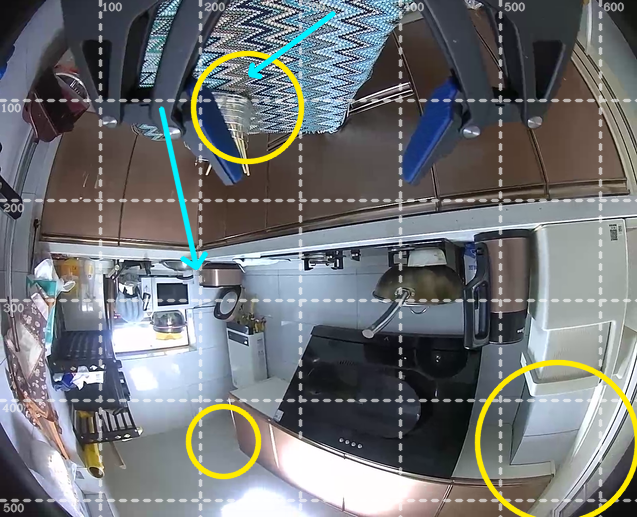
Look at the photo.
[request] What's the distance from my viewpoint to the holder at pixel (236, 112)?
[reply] 46.2 cm.
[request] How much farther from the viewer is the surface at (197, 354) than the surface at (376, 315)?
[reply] 46.2 cm.
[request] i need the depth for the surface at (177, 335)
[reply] 149.0 cm.
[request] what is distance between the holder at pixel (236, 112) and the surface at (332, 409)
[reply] 111.4 cm.
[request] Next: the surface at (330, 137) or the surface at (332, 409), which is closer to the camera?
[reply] The surface at (330, 137).
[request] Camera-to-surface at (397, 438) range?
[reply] 68.5 cm.
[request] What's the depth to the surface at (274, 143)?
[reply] 84.4 cm.
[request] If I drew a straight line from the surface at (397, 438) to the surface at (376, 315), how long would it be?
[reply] 62.2 cm.
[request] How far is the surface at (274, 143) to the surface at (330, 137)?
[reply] 26.5 cm.
